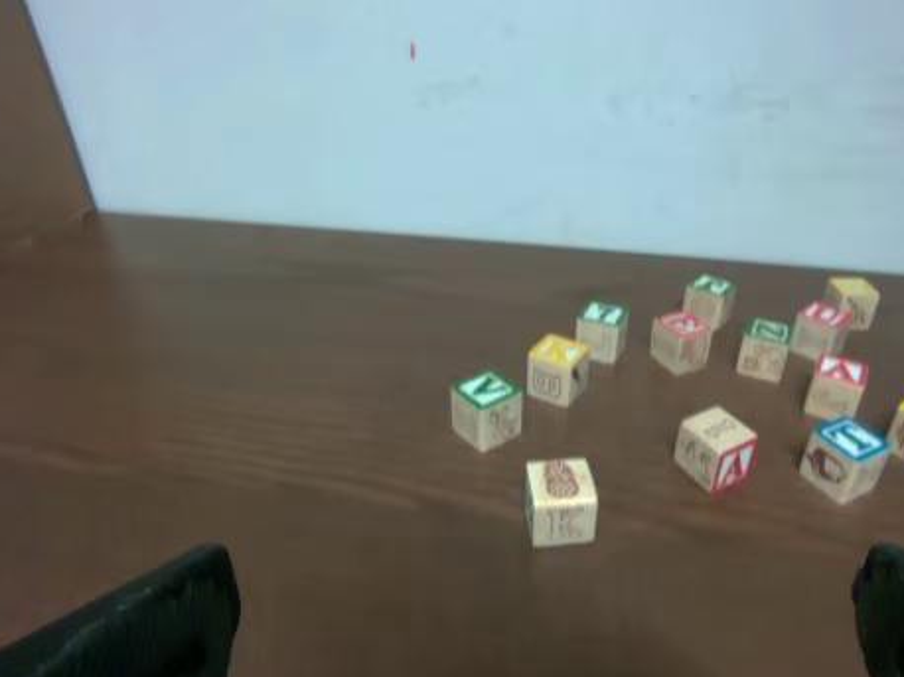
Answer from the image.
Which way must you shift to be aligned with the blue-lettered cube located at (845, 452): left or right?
Right.
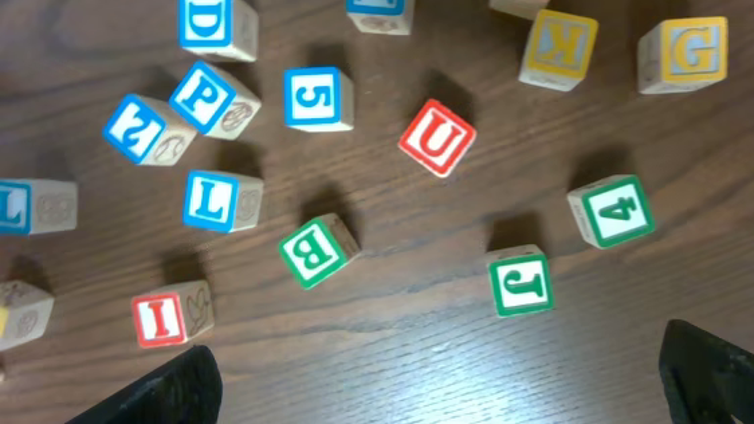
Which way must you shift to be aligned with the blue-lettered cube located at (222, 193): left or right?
Left.
